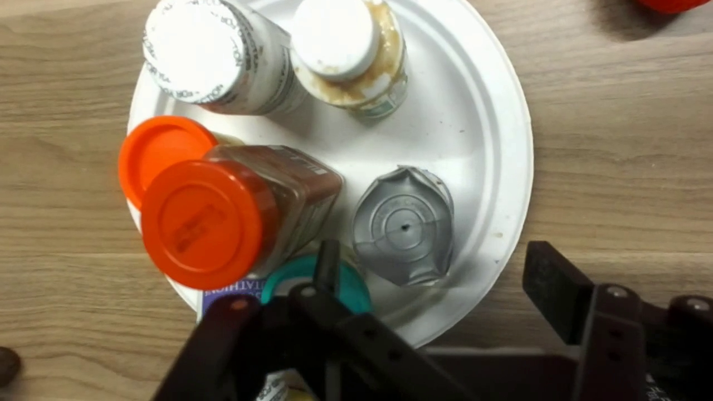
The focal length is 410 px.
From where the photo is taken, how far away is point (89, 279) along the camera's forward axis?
27.3 centimetres

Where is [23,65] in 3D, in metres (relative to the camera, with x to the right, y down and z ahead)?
(-0.213, -0.087, 0.259)

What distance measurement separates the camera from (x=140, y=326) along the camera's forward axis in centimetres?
27.0

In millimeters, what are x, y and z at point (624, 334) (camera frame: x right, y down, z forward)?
(61, 30, 93)

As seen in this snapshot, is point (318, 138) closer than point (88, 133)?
Yes

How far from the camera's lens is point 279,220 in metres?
0.143

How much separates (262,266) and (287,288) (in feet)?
0.137

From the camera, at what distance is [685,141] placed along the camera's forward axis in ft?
0.648

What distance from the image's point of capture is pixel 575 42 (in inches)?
7.89

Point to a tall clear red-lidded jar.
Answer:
[262, 206]

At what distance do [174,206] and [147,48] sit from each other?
0.063m

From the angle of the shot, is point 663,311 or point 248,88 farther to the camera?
point 248,88

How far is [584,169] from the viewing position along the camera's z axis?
0.208m

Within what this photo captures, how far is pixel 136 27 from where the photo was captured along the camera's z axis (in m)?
0.242

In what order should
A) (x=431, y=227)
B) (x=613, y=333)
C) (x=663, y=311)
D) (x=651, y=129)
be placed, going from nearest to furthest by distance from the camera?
(x=613, y=333) → (x=663, y=311) → (x=431, y=227) → (x=651, y=129)

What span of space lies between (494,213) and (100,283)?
0.253m

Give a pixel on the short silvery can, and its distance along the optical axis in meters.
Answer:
[404,225], 0.156 meters

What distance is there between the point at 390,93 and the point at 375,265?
6.9 cm

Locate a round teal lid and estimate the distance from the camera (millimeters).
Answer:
[356, 287], 180 millimeters

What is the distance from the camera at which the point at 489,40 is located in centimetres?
19.1
